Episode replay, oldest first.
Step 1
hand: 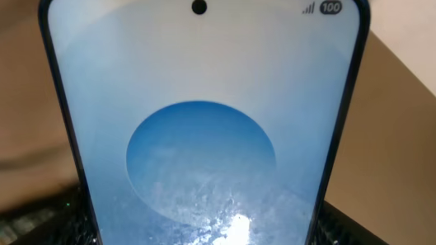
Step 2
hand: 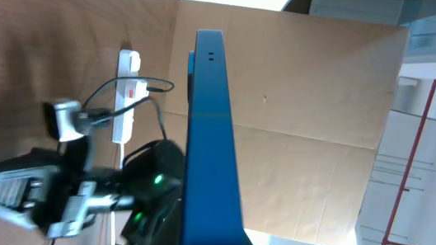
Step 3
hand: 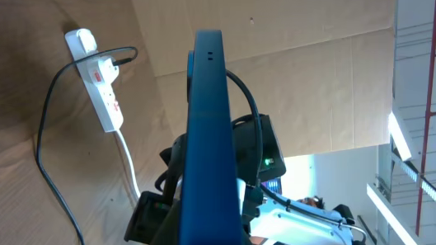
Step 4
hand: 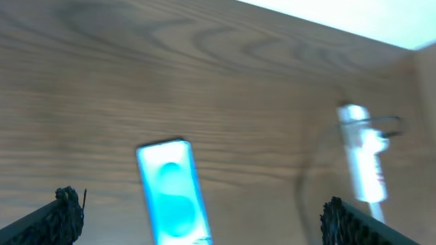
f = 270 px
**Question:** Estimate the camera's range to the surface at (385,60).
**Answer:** I'd estimate 782mm.

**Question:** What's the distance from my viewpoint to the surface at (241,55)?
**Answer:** Around 498mm.

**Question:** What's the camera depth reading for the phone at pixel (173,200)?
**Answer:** The phone at pixel (173,200) sits about 364mm away.

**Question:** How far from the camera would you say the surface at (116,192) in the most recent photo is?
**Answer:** I'd estimate 336mm.

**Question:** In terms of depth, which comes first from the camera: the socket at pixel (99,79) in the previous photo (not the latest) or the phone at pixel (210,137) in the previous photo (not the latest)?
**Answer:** The nearer one is the phone.

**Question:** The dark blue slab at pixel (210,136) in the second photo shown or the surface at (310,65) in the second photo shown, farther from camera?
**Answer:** the surface at (310,65) in the second photo shown

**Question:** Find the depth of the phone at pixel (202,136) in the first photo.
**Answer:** 74mm or so.

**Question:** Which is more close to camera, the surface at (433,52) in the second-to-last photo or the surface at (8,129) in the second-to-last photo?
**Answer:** That would be the surface at (8,129) in the second-to-last photo.

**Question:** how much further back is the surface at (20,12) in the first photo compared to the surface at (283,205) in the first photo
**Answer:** 64mm, approximately.

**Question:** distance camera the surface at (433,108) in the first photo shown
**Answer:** It's 778mm away.

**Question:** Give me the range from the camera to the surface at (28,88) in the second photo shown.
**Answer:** It's about 315mm away.

